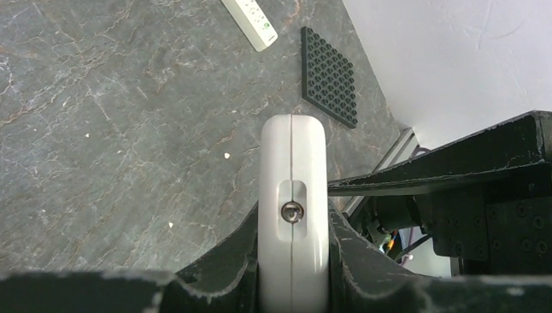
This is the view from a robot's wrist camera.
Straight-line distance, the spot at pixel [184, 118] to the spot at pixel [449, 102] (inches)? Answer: 23.5
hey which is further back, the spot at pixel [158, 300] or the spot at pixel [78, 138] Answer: spot at pixel [78, 138]
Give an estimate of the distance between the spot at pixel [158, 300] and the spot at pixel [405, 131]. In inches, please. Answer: 31.9
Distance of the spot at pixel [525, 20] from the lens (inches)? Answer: 24.5
